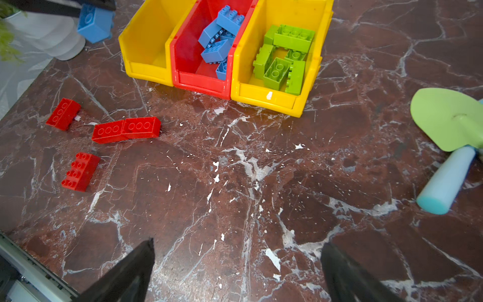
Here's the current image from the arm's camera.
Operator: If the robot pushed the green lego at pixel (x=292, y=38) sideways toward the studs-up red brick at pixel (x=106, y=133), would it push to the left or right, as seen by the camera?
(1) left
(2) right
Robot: 1
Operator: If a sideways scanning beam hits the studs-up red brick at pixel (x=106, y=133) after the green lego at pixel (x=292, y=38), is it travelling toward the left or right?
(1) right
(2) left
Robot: 2
